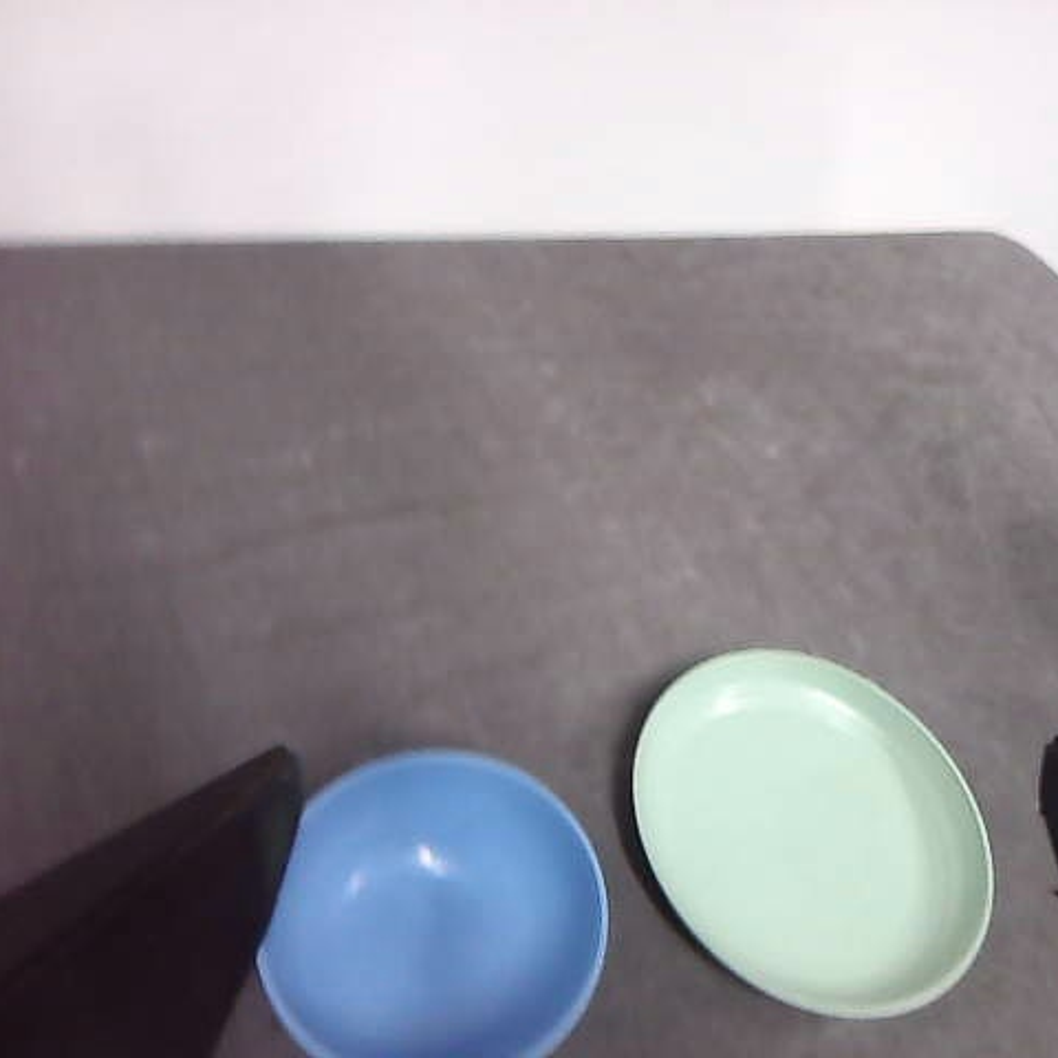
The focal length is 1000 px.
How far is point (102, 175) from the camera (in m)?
0.638
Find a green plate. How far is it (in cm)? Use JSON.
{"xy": [814, 832], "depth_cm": 53.2}
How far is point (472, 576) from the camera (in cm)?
58.3
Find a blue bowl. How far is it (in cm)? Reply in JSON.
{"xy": [441, 920], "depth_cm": 45.0}
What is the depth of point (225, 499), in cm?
56.5
